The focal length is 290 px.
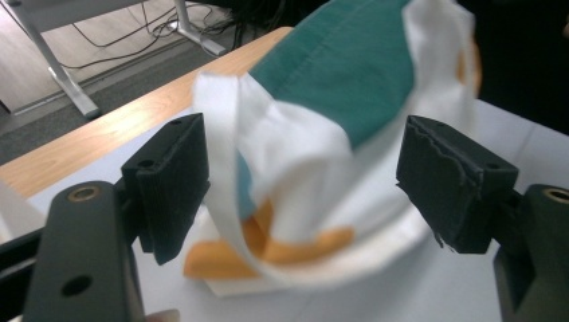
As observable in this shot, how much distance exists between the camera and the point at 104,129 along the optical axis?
1.391 ft

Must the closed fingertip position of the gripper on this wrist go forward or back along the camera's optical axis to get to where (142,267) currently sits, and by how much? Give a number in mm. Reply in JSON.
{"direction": "forward", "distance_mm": 172}

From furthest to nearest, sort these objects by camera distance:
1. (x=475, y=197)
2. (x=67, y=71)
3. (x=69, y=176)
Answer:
(x=67, y=71) > (x=69, y=176) > (x=475, y=197)

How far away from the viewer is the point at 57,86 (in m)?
1.43

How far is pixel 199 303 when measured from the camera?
0.26 m

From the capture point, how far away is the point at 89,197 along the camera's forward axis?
0.231 feet

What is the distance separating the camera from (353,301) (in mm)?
266

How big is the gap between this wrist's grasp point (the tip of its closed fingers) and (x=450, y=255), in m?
0.27

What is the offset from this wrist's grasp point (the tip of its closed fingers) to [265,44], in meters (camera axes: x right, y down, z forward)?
(-0.045, -0.231, 0.481)

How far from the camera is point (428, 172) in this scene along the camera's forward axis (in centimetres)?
9.3

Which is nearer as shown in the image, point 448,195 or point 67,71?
point 448,195

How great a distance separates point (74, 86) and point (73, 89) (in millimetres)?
19

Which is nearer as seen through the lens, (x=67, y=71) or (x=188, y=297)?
(x=188, y=297)

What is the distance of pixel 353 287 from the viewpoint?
0.27 metres

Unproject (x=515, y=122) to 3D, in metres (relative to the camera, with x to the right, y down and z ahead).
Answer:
(0.339, -0.056, 0.423)

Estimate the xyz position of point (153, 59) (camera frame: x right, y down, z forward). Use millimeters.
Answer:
(-754, -585, 1668)

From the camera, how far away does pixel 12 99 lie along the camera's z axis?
135.7 centimetres

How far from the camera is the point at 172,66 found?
163.0 cm

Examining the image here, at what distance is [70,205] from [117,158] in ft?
1.12

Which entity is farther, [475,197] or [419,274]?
[419,274]

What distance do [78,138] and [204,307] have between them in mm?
314

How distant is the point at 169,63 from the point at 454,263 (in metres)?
1.71

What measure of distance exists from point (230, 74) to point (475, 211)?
0.49 metres

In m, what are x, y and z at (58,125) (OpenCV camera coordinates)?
(-1.015, -0.161, 1.295)

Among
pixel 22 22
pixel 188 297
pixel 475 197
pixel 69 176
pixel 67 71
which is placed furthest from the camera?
pixel 67 71

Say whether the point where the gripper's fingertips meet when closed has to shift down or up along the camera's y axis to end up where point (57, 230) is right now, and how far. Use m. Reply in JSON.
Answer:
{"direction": "down", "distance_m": 0.019}

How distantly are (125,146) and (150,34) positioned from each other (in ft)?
5.72
